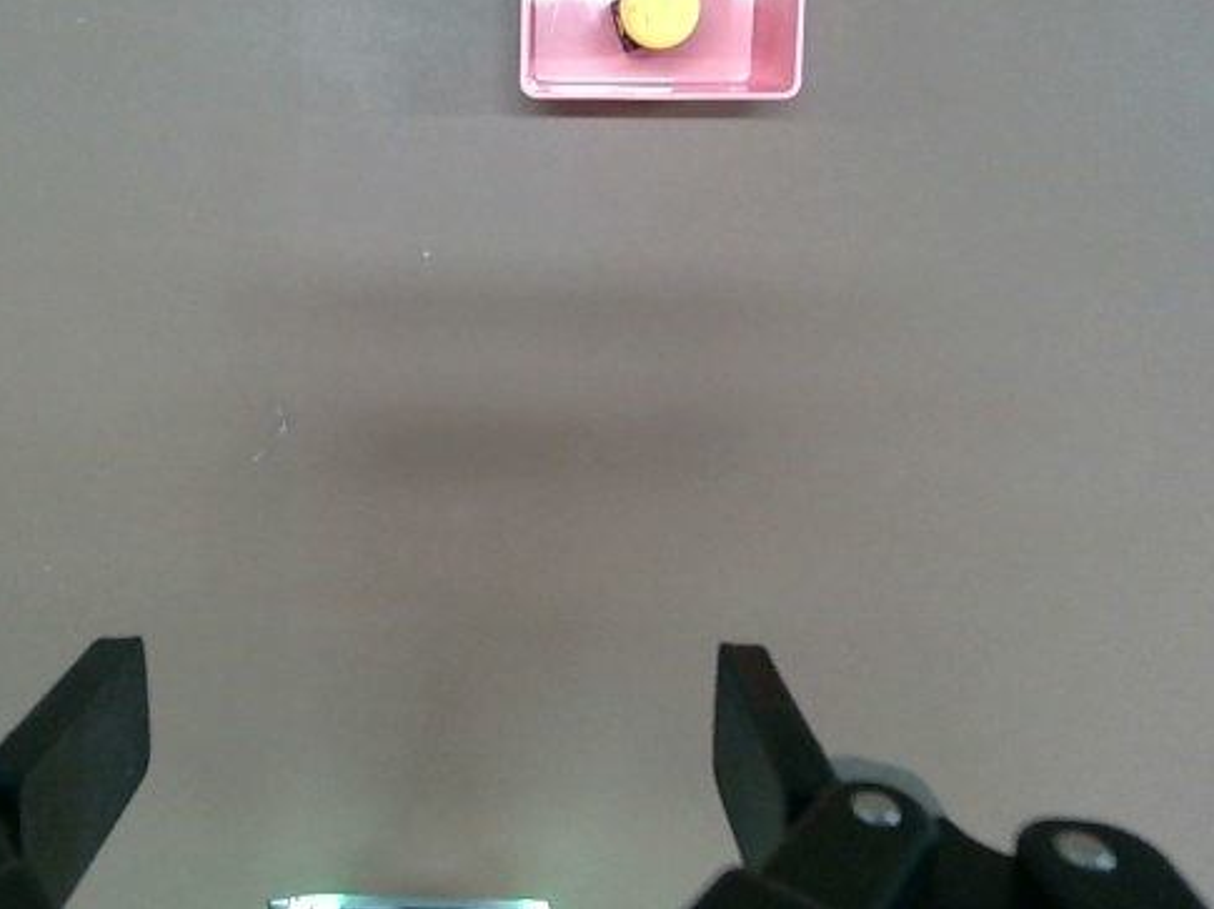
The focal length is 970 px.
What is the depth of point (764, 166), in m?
0.571
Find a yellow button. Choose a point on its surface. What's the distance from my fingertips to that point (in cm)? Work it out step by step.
Where the fingertips would meet: at (440, 669), depth ~ 16.4 cm
Yellow button: at (662, 1), depth ~ 47.1 cm
Ahead = object depth - fingertip depth = 47.1 - 16.4 = 30.7 cm
Right of the fingertips ~ 8.8 cm
Down from the fingertips ~ -21.4 cm
Distance = sqrt(ahead**2 + right**2 + down**2) = sqrt(30.7**2 + 8.8**2 + (-21.4)**2) = 38.4 cm
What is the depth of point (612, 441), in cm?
60.3
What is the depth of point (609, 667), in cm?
63.4
